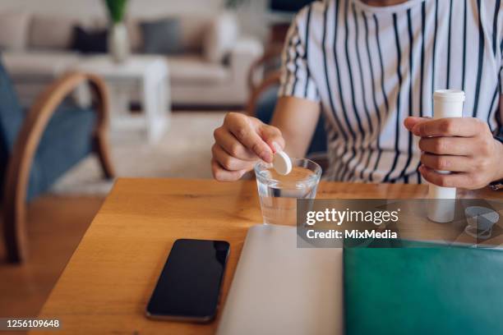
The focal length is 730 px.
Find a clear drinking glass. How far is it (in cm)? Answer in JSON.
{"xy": [285, 190], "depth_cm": 89.6}
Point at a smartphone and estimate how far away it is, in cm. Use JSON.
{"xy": [190, 282], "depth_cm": 79.7}
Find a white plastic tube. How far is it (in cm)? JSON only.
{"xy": [438, 193], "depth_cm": 88.7}
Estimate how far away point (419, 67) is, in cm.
114.2
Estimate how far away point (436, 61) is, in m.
1.128
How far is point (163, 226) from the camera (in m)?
0.916
